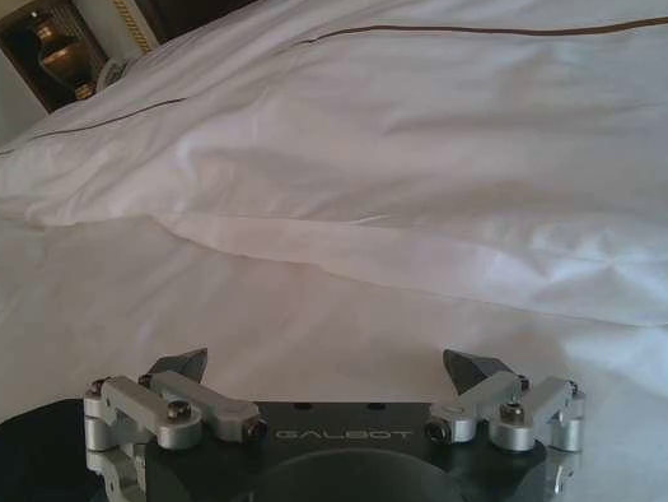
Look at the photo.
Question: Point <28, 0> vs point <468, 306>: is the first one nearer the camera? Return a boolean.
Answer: false

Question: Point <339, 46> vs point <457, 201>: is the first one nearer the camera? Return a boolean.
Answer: false

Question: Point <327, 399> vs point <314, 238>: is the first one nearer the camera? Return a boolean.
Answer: true

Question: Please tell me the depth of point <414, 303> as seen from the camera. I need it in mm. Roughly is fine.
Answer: 254

